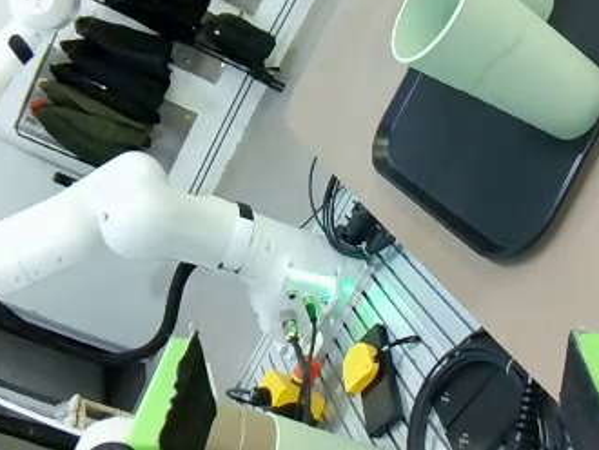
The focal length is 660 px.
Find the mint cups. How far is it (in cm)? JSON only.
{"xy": [503, 64], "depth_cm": 44.2}
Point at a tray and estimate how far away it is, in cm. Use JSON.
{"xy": [512, 184], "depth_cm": 55.5}
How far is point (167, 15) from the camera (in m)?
3.83
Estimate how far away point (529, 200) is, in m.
0.53
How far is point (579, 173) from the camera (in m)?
0.48
